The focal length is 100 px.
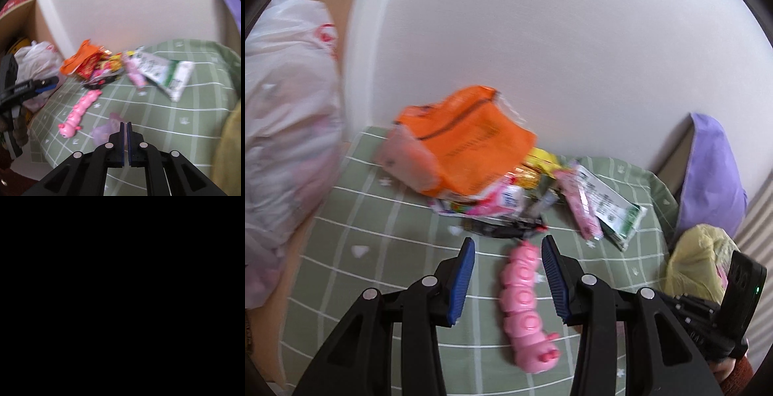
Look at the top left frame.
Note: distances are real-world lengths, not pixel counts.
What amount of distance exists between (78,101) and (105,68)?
0.123 meters

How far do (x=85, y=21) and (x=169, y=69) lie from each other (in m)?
0.339

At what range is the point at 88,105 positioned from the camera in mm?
221

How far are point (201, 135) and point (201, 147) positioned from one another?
0.020 m

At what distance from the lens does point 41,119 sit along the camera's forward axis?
254mm

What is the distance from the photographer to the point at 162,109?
6.47 inches

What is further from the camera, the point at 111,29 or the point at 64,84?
the point at 64,84

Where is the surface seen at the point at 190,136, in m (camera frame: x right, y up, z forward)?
(0.104, -0.057, 0.117)

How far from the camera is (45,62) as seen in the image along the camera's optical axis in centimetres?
29.0

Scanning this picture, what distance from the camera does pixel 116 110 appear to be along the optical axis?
0.194 metres

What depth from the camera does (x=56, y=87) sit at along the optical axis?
360 mm

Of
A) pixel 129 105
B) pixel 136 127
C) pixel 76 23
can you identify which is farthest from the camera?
pixel 76 23

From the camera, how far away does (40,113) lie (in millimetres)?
282

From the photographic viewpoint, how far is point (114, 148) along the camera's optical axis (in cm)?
7.3

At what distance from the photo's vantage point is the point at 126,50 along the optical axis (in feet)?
1.074

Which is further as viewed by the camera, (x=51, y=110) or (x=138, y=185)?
(x=51, y=110)

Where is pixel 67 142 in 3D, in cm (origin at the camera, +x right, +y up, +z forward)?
(-10.8, -8.9, 17.3)

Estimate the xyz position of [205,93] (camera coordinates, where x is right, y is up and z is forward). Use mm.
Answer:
(150, 8, 133)

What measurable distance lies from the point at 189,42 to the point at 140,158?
0.265 meters

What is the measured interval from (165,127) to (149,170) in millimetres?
108

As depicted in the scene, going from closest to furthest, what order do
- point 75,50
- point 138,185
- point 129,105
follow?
point 138,185
point 129,105
point 75,50

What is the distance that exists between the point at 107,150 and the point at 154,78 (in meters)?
0.164

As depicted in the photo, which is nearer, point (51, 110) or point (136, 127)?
point (136, 127)
